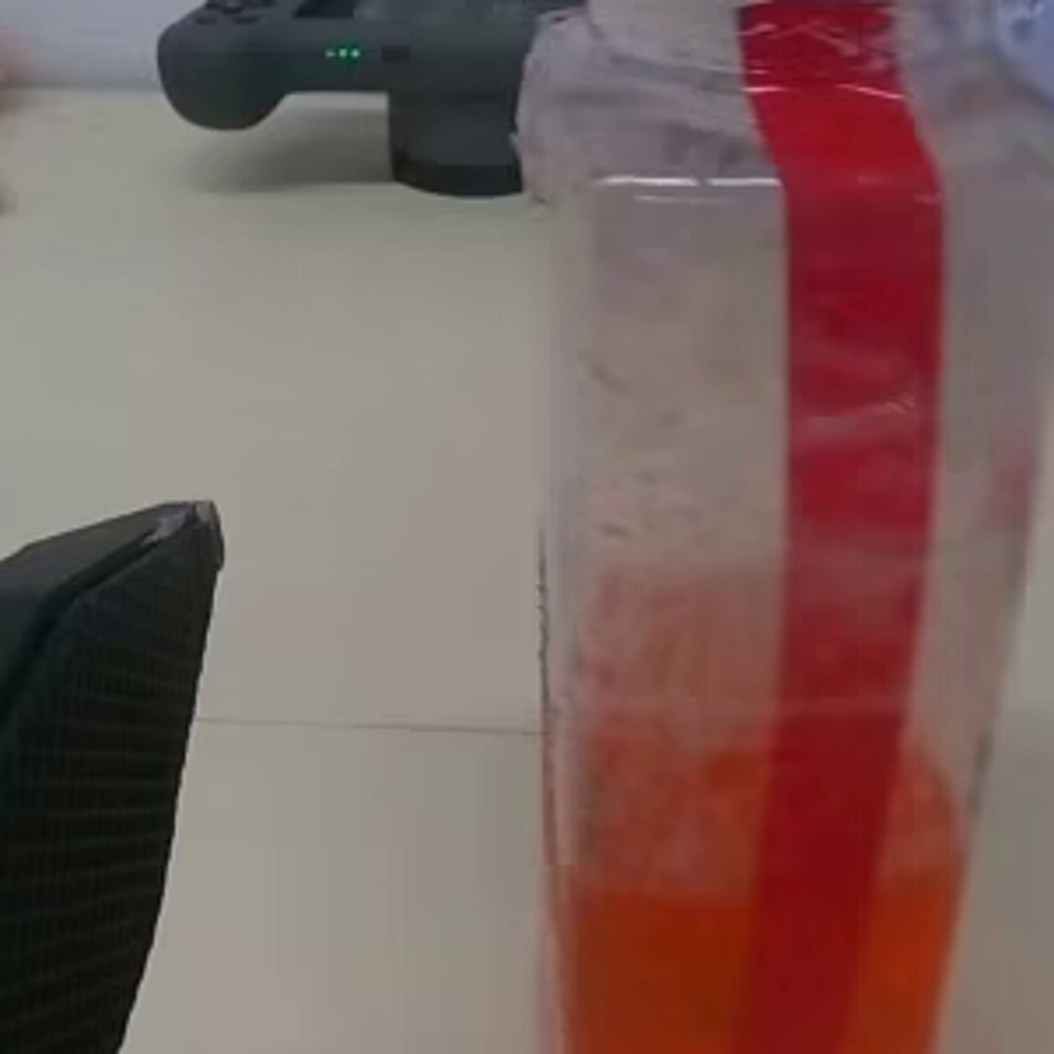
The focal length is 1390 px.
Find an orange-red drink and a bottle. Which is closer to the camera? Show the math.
Orange-red drink: pixel (737, 1052), depth ≈ 13.5 cm
Bottle: pixel (807, 593), depth ≈ 11.2 cm
Comparison: 11.2 < 13.5
Answer: bottle
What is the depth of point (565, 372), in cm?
11.1
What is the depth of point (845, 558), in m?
0.111
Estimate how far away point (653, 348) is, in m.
0.106
